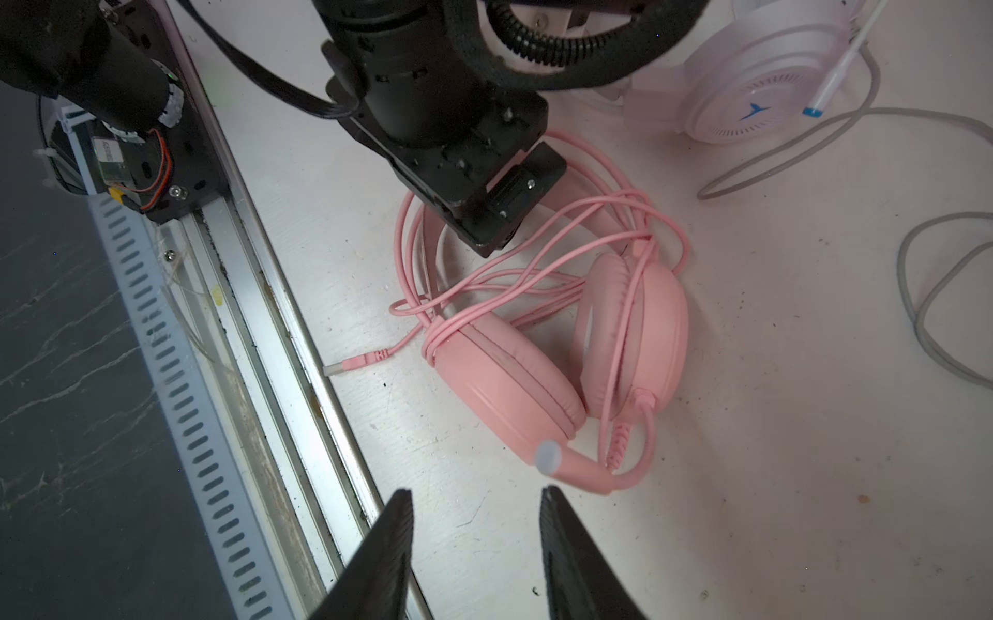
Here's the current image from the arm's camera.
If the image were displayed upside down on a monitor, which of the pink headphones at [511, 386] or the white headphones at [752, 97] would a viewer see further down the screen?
the white headphones
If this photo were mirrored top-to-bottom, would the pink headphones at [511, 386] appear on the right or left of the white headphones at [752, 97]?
left
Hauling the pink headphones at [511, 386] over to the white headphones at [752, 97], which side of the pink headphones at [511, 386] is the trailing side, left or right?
left
